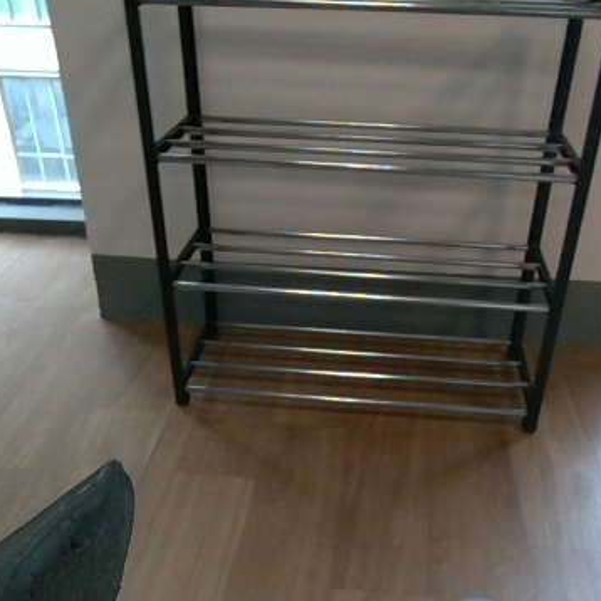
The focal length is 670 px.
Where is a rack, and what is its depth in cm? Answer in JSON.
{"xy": [370, 368], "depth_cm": 103.6}
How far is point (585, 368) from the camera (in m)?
1.030
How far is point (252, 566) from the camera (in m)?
0.715
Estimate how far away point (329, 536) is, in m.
0.751
